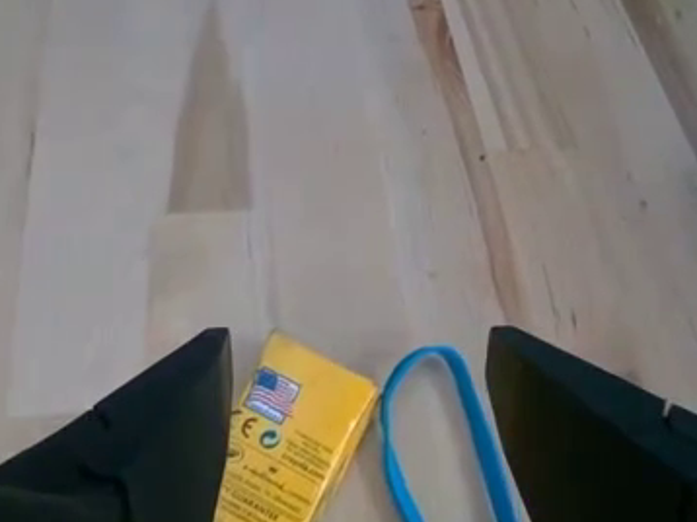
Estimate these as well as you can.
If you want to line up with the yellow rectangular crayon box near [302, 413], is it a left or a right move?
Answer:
That's left.
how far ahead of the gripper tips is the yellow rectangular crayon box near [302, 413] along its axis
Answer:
About 6.0 cm, forward only.
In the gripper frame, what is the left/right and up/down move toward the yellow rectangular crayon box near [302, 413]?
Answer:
Move the gripper 1.4 cm to the left and 5.8 cm down.
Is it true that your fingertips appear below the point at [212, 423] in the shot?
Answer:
No.
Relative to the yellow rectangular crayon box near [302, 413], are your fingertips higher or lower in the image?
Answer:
In the image, the fingertips appear higher than the yellow rectangular crayon box near [302, 413].
